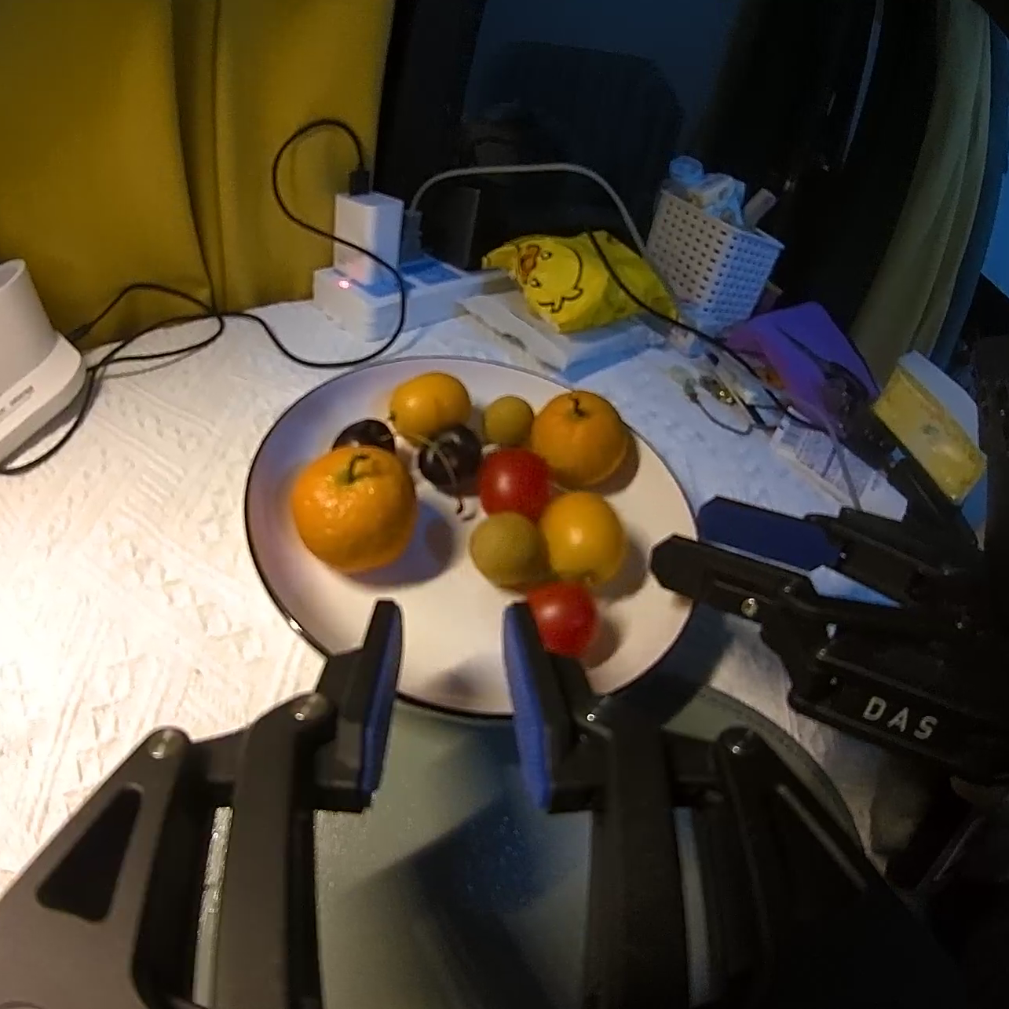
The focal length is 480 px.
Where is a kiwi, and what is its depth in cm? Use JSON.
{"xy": [506, 548], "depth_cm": 15.9}
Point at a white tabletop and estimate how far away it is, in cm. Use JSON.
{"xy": [60, 588], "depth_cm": 14.4}
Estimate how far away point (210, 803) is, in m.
0.062
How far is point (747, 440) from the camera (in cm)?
28.4
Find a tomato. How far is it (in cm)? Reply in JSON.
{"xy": [562, 619], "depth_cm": 14.5}
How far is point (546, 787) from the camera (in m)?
0.066
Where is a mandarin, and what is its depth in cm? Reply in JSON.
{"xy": [354, 508], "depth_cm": 15.0}
